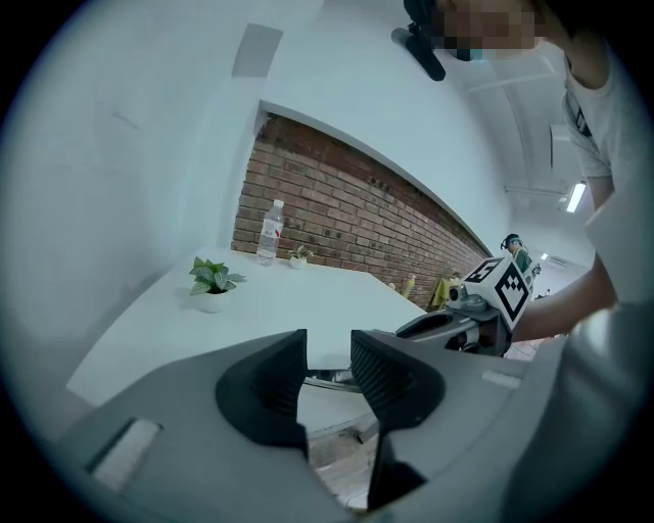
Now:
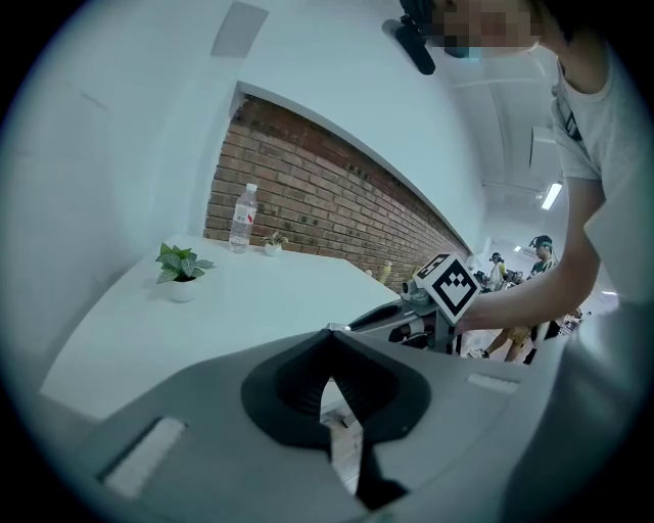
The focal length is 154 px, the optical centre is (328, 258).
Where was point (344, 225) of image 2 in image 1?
[367, 237]
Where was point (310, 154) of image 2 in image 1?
[332, 169]
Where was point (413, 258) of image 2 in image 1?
[437, 271]
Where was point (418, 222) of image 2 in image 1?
[442, 232]
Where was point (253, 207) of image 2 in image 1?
[280, 222]
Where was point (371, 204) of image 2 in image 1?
[394, 216]
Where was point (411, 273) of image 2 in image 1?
[438, 284]
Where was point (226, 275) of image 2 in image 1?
[254, 287]
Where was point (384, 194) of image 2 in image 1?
[407, 206]
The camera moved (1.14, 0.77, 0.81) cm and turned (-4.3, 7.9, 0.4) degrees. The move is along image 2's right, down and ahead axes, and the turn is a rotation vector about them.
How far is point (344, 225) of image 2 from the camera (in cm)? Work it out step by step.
Match in image 1: (367, 237)
Lens distortion: small
With the camera's turn undone = (367, 237) rotated by (4.3, -7.9, -0.4) degrees = (345, 226)
Shift in x = 345 - 344 = 1 px, too small to triangulate
Depth by eye: about 102.6 cm
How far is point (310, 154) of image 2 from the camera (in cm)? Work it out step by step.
Match in image 1: (332, 169)
Lens distortion: too large to triangulate
Depth by eye: about 74.5 cm
